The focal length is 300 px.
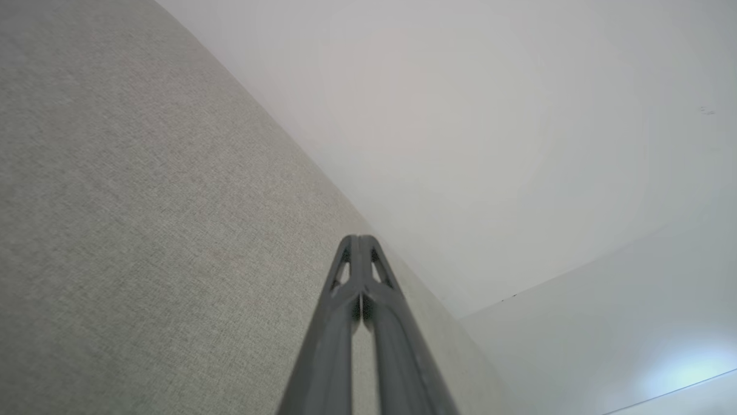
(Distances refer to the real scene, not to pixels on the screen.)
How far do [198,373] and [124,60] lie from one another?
10.86 inches

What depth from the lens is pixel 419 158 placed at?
2.169 ft

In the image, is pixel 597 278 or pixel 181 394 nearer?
pixel 181 394

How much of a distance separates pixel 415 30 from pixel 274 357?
55.1 centimetres

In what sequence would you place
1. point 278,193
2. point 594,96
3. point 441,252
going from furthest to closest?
1. point 441,252
2. point 594,96
3. point 278,193

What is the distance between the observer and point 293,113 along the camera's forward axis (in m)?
0.615

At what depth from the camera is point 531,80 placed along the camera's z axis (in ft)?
1.858

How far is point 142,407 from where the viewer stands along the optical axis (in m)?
0.148

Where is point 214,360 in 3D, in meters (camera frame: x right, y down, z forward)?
(-0.095, 0.094, 0.184)

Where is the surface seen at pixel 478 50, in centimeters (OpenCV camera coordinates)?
(20.3, -28.9, 54.3)

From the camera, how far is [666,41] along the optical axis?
19.30 inches

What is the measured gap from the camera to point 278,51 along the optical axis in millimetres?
555

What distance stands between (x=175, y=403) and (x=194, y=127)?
0.228 m

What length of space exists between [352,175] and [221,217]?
0.460 meters

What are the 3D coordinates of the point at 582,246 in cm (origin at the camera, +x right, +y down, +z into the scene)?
(54.8, 9.8, 77.8)

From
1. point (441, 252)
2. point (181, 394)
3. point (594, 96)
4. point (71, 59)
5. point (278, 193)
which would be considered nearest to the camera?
point (181, 394)

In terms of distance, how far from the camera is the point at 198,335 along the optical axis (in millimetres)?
183

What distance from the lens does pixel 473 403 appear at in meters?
0.442

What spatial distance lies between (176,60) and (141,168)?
0.185 metres

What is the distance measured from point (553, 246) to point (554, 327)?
0.243 meters

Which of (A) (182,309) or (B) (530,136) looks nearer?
(A) (182,309)

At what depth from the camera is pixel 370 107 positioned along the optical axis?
0.607 m
